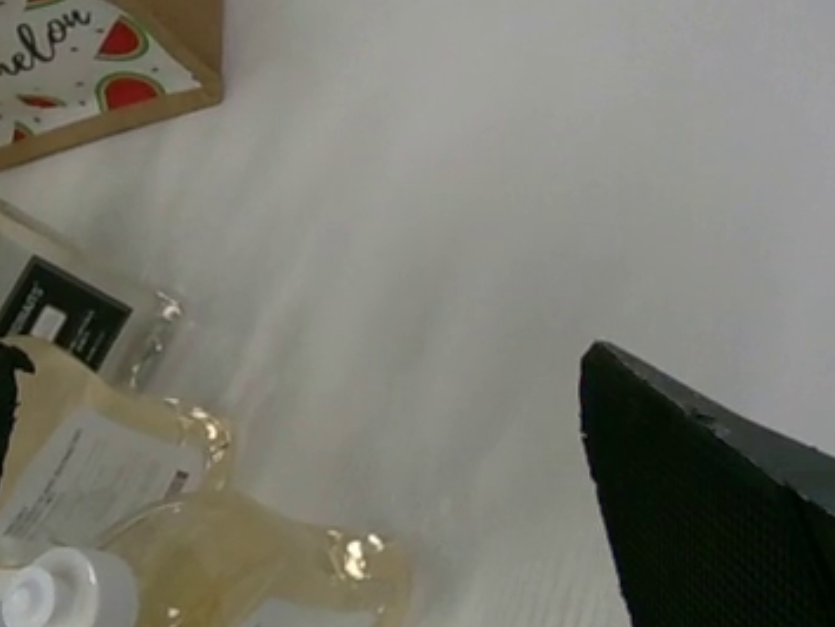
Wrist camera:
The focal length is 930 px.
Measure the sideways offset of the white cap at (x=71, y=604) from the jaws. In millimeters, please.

left 63 millimeters

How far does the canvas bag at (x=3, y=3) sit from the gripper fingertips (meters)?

0.379 meters

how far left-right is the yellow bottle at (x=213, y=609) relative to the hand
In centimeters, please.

left 2.7 centimeters

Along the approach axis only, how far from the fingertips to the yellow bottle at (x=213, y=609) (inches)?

0.4 inches

